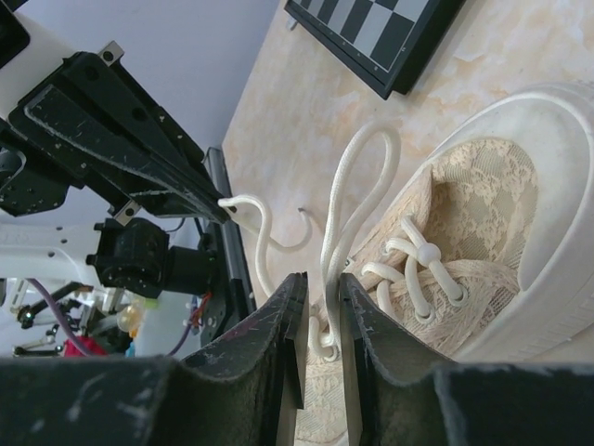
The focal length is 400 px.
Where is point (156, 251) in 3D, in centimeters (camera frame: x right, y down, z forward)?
(-17.4, 3.5, 51.7)

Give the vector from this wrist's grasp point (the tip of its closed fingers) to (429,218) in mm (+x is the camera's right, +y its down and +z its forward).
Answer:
(53, -23, 36)

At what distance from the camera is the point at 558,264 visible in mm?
125

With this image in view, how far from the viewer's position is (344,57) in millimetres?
338

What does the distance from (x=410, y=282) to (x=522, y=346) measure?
49mm

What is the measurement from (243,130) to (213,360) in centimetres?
59.0

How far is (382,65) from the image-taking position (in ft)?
0.935

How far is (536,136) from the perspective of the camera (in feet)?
0.432

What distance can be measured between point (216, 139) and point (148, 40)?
0.204 metres

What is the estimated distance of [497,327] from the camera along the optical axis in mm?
141

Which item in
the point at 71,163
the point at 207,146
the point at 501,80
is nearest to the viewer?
the point at 501,80

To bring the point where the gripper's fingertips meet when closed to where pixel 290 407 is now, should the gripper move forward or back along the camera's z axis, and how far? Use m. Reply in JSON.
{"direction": "back", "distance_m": 0.064}

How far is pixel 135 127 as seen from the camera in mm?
250

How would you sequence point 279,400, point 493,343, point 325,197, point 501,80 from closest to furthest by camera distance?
1. point 279,400
2. point 493,343
3. point 501,80
4. point 325,197

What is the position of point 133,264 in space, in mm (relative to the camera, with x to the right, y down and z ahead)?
(-191, 49, 490)

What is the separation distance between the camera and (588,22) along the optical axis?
0.574 feet

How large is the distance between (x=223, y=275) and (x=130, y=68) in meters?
0.396

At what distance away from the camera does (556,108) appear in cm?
12.9

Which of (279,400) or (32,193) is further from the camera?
(32,193)

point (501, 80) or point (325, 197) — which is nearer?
point (501, 80)

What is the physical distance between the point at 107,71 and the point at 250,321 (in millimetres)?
213

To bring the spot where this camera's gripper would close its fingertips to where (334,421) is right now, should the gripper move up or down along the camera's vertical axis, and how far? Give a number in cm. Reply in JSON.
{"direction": "down", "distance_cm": 7.3}

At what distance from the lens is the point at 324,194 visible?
0.363 metres

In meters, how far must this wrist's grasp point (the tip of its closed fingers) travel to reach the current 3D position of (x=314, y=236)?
0.216

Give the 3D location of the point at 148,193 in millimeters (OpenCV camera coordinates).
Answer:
(-97, -19, 274)

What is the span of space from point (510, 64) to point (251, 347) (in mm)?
212

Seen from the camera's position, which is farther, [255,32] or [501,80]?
[255,32]
